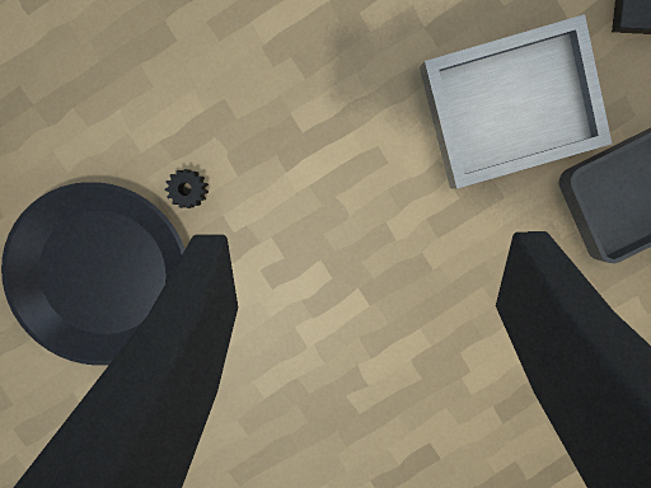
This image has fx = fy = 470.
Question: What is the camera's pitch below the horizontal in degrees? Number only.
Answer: 83

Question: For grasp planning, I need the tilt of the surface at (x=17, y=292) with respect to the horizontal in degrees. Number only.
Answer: 30

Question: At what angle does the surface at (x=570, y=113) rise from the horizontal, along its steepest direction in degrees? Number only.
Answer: 0

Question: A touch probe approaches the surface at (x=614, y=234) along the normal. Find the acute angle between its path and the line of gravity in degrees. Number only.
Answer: 0

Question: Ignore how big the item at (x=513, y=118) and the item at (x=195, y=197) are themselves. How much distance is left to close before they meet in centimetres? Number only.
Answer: 16.8

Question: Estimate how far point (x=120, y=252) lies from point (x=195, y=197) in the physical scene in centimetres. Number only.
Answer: 7.1

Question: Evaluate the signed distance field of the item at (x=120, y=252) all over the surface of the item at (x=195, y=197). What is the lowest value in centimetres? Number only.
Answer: 0.9

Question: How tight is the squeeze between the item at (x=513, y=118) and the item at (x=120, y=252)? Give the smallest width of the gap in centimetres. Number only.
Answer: 19.4

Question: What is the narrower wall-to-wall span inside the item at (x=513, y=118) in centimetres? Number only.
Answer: 7.3

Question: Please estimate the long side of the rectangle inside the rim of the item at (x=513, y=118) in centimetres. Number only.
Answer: 9.6

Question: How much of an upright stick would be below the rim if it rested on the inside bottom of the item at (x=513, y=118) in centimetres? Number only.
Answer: 0.8

